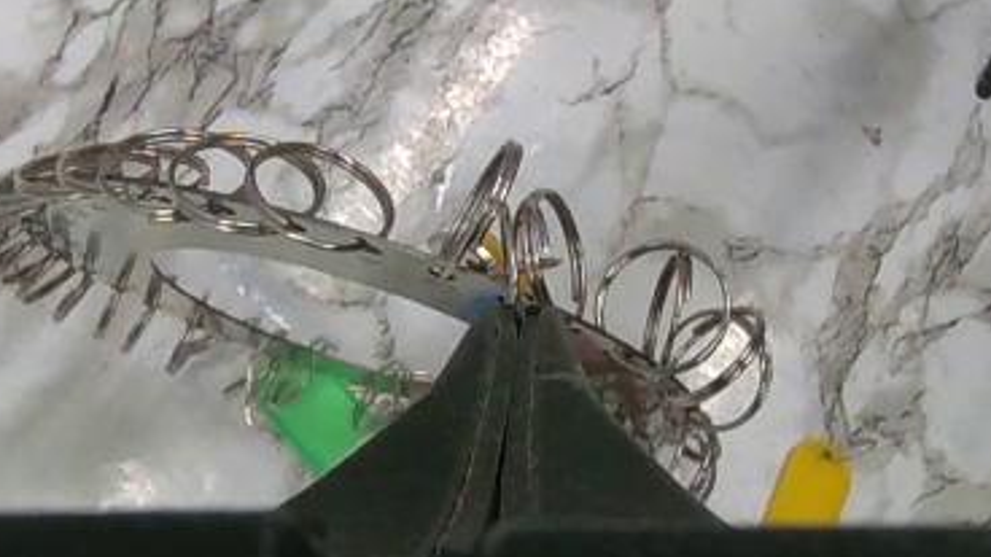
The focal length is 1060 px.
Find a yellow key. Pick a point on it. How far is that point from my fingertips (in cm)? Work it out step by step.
Where the fingertips would meet: at (522, 334), depth ≈ 14.9 cm
Yellow key: at (814, 483), depth ≈ 33.0 cm
Forward = object depth - fingertip depth = 33.0 - 14.9 = 18.1 cm
Right of the fingertips ≈ 8.4 cm
Down from the fingertips ≈ 7.0 cm
Total distance = √(forward² + right² + down²) = √(18.1² + 8.4² + 7.0²) = 21.1 cm
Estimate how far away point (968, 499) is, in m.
0.34
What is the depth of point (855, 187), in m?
0.36
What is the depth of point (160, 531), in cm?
3.3
